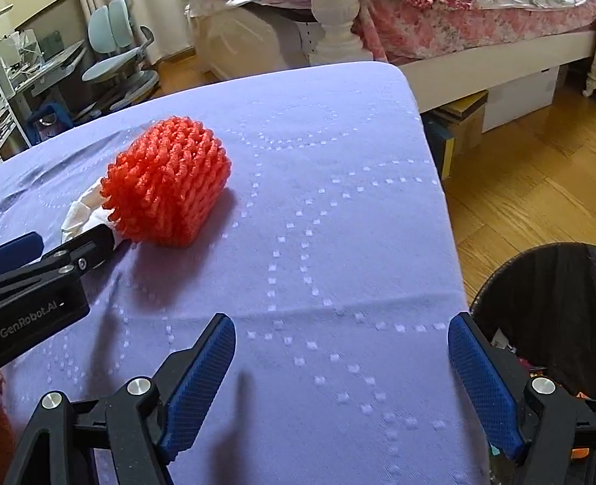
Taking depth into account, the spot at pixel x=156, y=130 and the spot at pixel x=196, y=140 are 2.4cm apart.
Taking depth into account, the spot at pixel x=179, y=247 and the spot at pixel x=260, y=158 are 7.9cm apart.
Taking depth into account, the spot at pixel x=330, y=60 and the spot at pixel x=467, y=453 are 66.6cm apart.
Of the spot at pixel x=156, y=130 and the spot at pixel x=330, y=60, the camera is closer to the spot at pixel x=156, y=130.
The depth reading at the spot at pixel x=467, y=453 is 8.7cm.
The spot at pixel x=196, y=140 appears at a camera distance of 16.8cm.
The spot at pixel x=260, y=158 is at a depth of 21.5cm.
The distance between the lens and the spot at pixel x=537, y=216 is 82.8cm.
